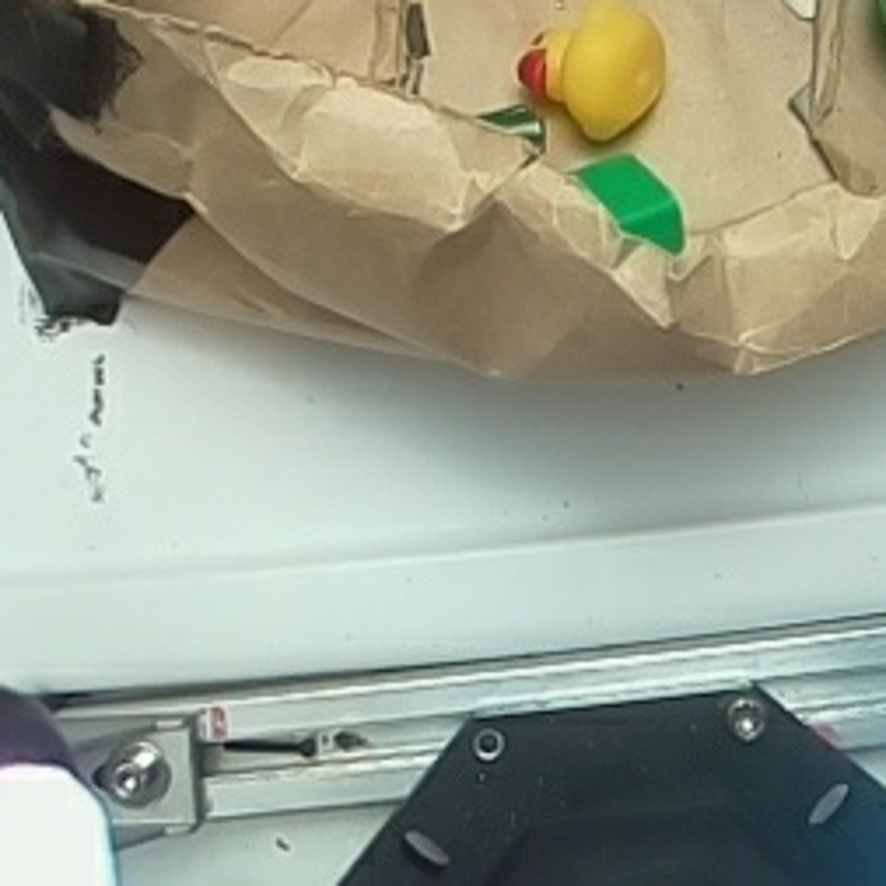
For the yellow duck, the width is 3.0 cm.
